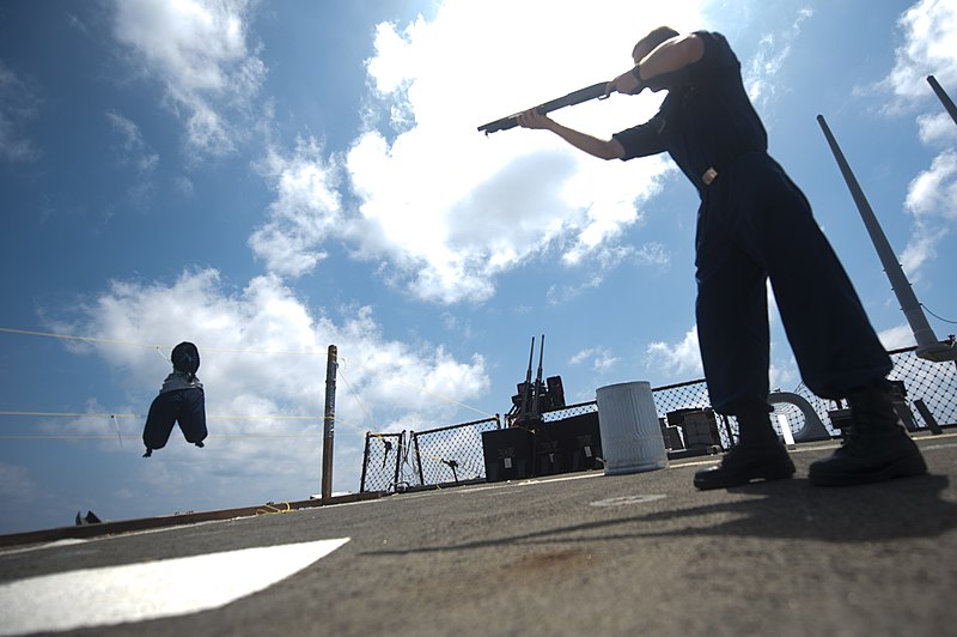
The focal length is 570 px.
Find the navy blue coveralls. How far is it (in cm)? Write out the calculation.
Location: (755, 243)
Edge pixels: (698, 35), (827, 398)
Size in the image = √((827 - 698)² + (398 - 35)²) = 385 px
Real size ≈ 119.5 cm
Distance = focal length · real size / size in the image = 570 · 119.5 / 385 = 176.9 cm
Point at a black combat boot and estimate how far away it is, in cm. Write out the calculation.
Location: (870, 444)
Edge pixels: (840, 485), (894, 411)
Size in the image = √((894 - 840)² + (485 - 411)²) = 92 px
Real size ≈ 22.8 cm
Distance = focal length · real size / size in the image = 570 · 22.8 / 92 = 141.3 cm
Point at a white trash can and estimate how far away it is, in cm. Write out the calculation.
Location: (629, 429)
Edge pixels: (620, 383), (639, 471)
Size in the image = √((639 - 620)² + (471 - 383)²) = 90 px
Real size ≈ 55.5 cm
Distance = focal length · real size / size in the image = 570 · 55.5 / 90 = 351.5 cm
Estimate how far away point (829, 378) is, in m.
1.491
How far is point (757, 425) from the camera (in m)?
1.792
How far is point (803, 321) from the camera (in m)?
1.548
